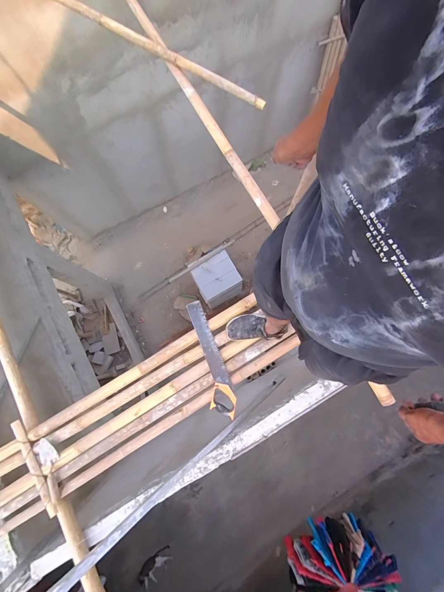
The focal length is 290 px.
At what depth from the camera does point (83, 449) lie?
52.39 inches

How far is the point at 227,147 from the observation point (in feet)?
5.468

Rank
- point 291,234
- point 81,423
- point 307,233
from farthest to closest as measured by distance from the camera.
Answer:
1. point 81,423
2. point 291,234
3. point 307,233

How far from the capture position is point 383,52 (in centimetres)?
19.1

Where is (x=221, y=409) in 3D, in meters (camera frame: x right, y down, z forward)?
(-0.003, 0.510, 1.314)

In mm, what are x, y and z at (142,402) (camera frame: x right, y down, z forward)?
(-376, 500, 1368)

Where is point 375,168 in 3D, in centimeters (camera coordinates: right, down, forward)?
(11.4, -9.4, 21.6)

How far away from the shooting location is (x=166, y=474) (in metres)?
1.421

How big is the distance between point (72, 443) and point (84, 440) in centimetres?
5.1

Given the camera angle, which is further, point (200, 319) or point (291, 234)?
point (200, 319)

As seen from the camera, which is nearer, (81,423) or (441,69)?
(441,69)

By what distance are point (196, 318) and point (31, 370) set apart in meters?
1.590

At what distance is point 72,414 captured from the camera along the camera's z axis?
1.341 metres

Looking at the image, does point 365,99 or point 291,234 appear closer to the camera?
point 365,99

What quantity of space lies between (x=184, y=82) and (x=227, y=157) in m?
0.576

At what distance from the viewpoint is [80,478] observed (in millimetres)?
1315

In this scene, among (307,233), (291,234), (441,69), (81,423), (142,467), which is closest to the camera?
(441,69)

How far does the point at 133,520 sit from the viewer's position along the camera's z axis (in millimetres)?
1012

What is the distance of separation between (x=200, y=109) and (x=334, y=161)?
5.868ft

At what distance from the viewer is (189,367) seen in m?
1.398

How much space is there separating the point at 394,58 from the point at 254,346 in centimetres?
127.7

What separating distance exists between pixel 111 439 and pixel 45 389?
1.263m

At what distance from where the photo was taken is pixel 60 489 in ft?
4.280
